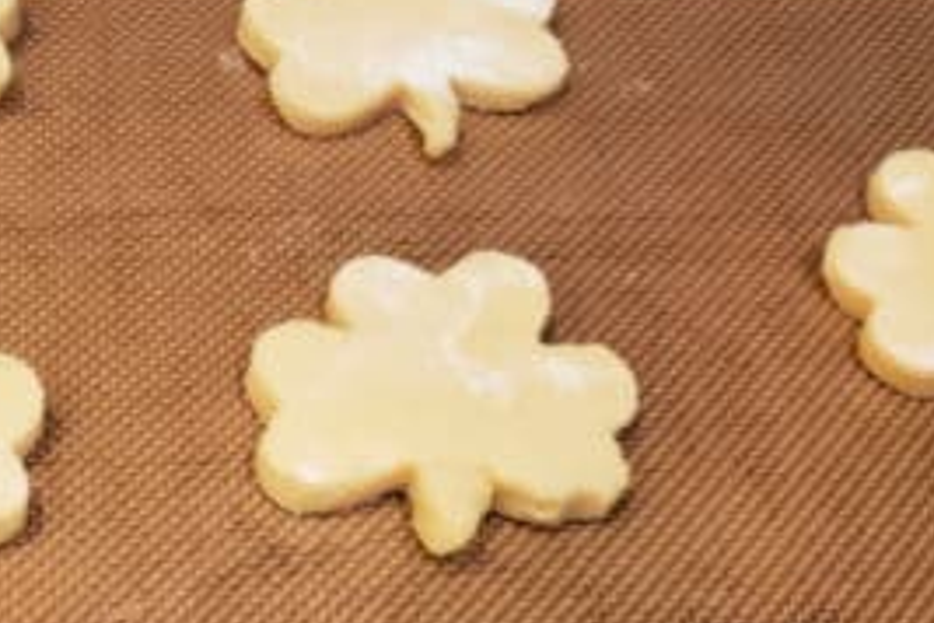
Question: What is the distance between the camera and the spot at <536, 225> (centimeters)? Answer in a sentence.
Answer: Looking through the camera, the spot at <536, 225> is about 55.4 centimeters away.

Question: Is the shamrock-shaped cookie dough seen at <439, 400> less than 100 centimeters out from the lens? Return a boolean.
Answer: True

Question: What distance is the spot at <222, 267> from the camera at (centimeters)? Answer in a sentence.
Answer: Relative to the camera, the spot at <222, 267> sits at a depth of 54.7 centimeters.

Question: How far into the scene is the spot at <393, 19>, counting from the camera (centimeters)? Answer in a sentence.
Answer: The camera sees the spot at <393, 19> at a depth of 57.0 centimeters.

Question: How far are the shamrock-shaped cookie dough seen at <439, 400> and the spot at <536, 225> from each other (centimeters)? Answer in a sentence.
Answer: The spot at <536, 225> lies at a distance from the shamrock-shaped cookie dough seen at <439, 400> of about 5.5 centimeters.

